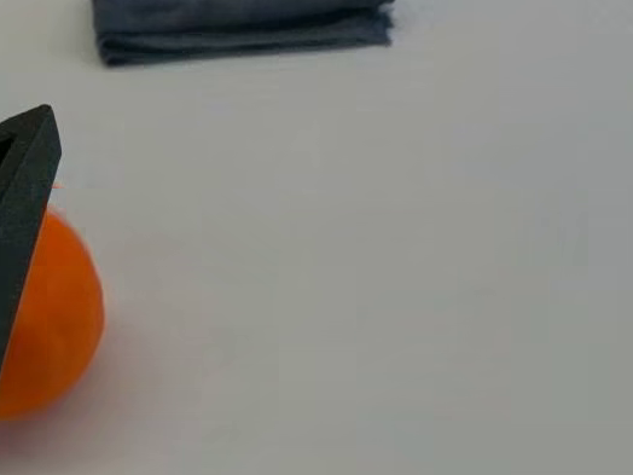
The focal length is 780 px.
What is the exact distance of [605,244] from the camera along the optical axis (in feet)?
1.112

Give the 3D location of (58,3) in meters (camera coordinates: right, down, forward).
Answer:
(-0.169, -0.153, 0.489)

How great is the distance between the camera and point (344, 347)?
29.7cm

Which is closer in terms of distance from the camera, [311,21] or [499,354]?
[499,354]

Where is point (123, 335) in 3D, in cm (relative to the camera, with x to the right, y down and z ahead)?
(-7.4, 3.7, 29.8)

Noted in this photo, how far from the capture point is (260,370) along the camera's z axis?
28.9 centimetres

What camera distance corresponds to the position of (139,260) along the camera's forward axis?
0.326 m

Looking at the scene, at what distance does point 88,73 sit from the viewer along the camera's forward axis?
1.414 ft

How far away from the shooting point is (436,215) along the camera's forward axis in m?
0.349

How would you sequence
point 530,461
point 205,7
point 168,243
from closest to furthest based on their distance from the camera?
1. point 530,461
2. point 168,243
3. point 205,7

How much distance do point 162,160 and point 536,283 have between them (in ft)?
0.593

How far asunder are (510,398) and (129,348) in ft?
0.455

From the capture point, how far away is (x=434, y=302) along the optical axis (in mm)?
313

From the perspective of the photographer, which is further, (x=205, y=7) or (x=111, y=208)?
(x=205, y=7)

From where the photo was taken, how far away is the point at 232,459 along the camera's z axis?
0.861 ft

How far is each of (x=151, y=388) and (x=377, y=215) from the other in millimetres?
126

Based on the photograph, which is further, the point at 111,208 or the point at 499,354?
the point at 111,208

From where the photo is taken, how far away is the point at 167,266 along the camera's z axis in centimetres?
32.4

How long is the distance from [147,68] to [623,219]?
0.261 metres

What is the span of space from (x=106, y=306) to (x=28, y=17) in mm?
256

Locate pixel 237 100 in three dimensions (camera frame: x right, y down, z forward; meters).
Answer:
(-0.043, -0.074, 0.413)

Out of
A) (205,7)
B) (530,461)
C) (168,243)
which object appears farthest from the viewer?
(205,7)

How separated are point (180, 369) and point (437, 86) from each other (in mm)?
223
